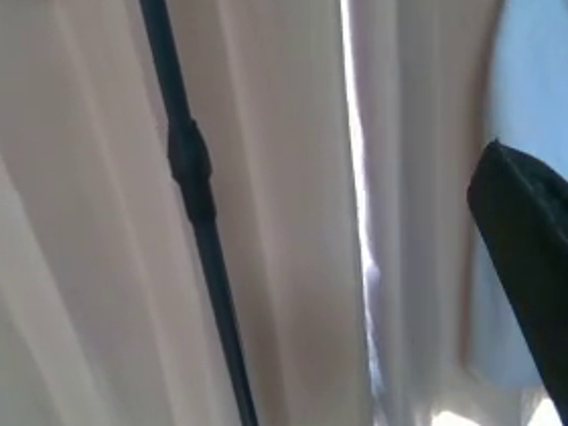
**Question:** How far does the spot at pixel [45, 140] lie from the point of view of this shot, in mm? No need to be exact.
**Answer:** Seen from the camera, the spot at pixel [45, 140] lies at a depth of 682 millimeters.

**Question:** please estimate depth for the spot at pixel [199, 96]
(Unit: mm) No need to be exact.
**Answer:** The distance between the lens and the spot at pixel [199, 96] is 704 millimeters.

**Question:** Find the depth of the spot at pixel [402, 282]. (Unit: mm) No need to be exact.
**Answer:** In this image, the depth of the spot at pixel [402, 282] is roughly 863 millimeters.

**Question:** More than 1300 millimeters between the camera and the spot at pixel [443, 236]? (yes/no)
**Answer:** no

